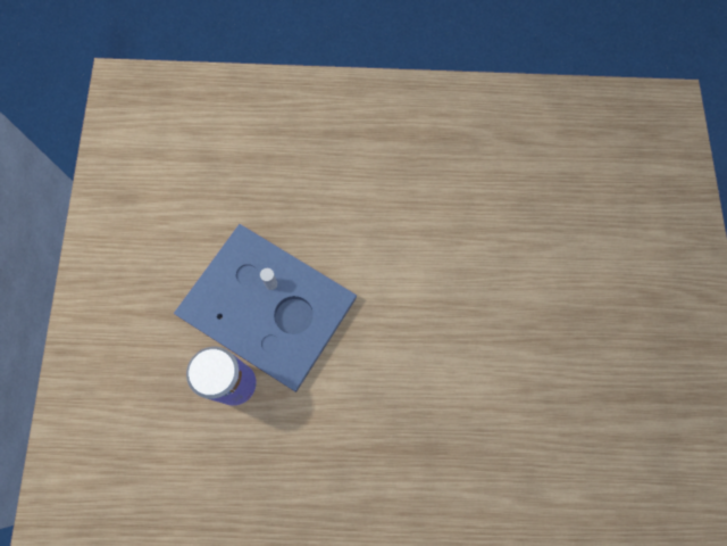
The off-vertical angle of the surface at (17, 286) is 0°.
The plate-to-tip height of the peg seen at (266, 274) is 0.044 metres.
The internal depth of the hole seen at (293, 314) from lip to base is 0.017 metres.
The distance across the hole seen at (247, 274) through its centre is 0.028 metres.
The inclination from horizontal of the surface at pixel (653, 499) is 0°.
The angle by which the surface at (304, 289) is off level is 0°.
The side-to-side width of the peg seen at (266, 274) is 0.016 metres.
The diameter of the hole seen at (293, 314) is 0.049 metres.
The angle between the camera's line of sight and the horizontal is 74°.
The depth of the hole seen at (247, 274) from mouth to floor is 0.005 metres.
